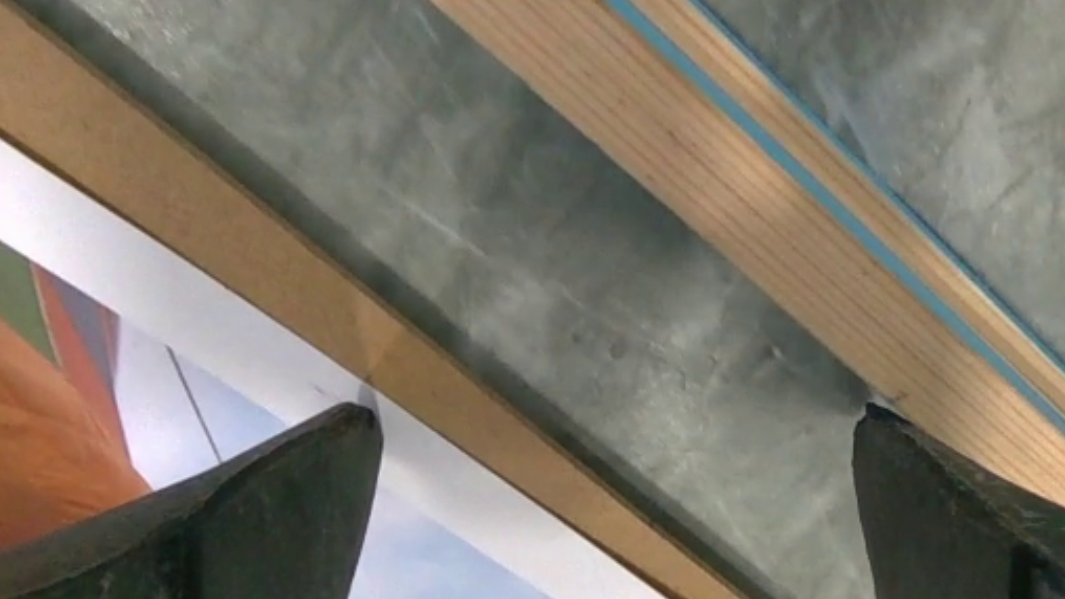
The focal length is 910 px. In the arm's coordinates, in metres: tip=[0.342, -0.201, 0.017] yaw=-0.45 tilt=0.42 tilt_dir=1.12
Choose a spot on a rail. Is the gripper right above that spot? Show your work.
Rail: at (686, 118)
Spot straight below the gripper: (612, 393)
Gap right in the picture ≈ 0.012 m
Gap up in the picture ≈ 0.049 m
Picture right, in the arm's axes = (cos(yaw), sin(yaw)) = (cos(-0.45), sin(-0.45)) = (0.900, -0.435)
Picture up, in the arm's axes = (-sin(yaw), cos(yaw)) = (0.435, 0.900)
Move = gap right × picture right + gap up × picture up = 0.012 × (0.900, -0.435) + 0.049 × (0.435, 0.900) = (0.032, 0.039) m
Target = tip + move = (0.342, -0.201) + (0.032, 0.039) = (0.374, -0.162) m
Distance to move = √(0.032² + 0.039²) = 0.050 m
Lined up (within 0.02 m)? 0.050 ≥ 0.02, so no
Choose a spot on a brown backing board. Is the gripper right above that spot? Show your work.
Brown backing board: at (181, 223)
Spot straight below the gripper: (612, 393)
Gap right in the picture ≈ -0.065 m
Gap up in the picture ≈ 0.033 m
Picture right, in the arm's axes = (cos(yaw), sin(yaw)) = (cos(-0.45), sin(-0.45)) = (0.900, -0.435)
Picture up, in the arm's axes = (-sin(yaw), cos(yaw)) = (0.435, 0.900)
Move = gap right × picture right + gap up × picture up = -0.065 × (0.900, -0.435) + 0.033 × (0.435, 0.900) = (-0.044, 0.058) m
Target = tip + move = (0.342, -0.201) + (-0.044, 0.058) = (0.298, -0.143) m
Distance to move = √((-0.044)² + 0.058²) = 0.073 m
Lined up (within 0.02 m)? 0.073 ≥ 0.02, so no
